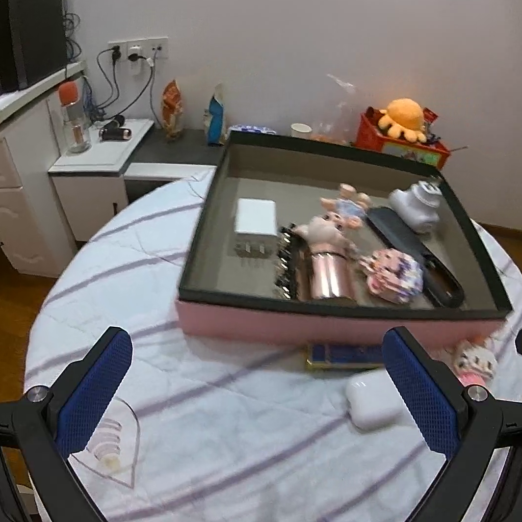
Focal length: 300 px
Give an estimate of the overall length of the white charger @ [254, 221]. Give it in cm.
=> Roughly 6 centimeters.
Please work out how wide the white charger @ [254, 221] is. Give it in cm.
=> Roughly 4 centimeters.
